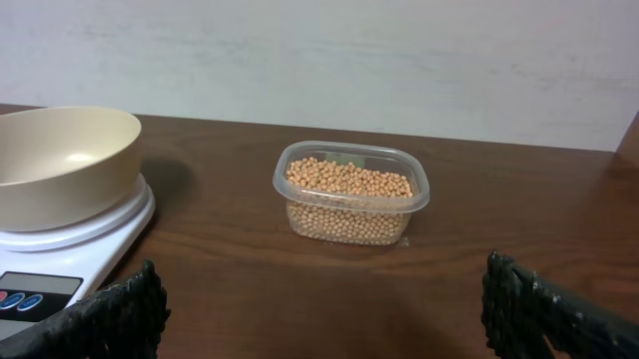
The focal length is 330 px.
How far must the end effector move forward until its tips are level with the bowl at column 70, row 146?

27.8 cm

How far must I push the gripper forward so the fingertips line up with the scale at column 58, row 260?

15.2 cm

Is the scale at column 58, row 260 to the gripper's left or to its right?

left

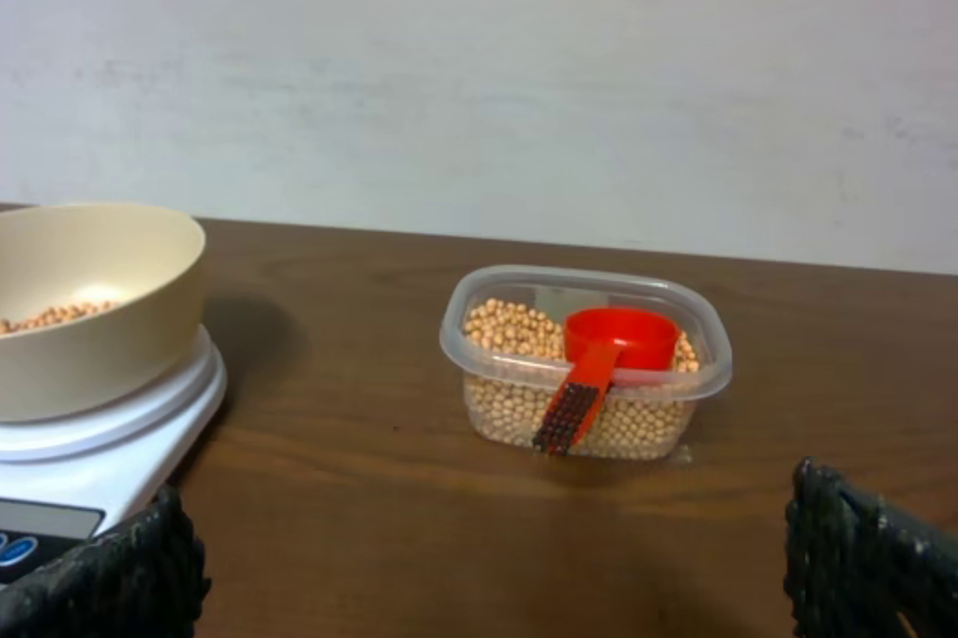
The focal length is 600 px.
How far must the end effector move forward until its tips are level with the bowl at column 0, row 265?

27.0 cm

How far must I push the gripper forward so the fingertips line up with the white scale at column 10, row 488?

15.3 cm

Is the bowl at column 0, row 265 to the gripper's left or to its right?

left

